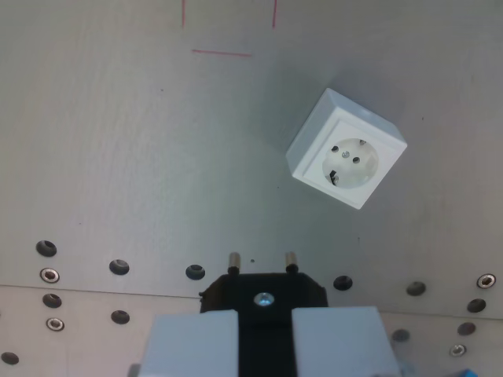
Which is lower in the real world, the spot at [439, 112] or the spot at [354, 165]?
The spot at [439, 112]
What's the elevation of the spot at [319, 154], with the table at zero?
0.052 m
